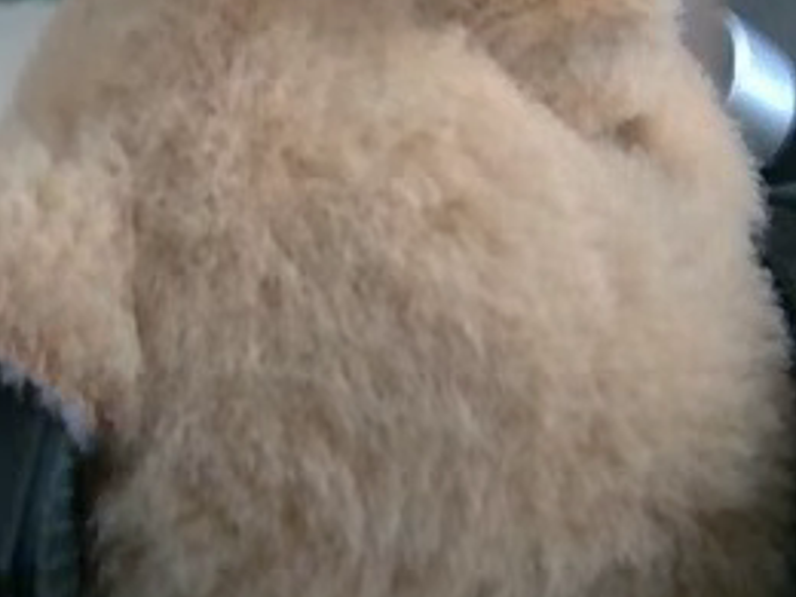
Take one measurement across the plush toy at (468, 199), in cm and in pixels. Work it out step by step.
Actual size: about 4.8 cm
Edges: (5, 363), (721, 110)
Size in the image = sqrt((721 - 5)^2 + (363 - 110)^2) = 759 px
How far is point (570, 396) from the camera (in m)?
0.07
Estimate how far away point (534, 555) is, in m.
0.07
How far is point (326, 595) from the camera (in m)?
0.07
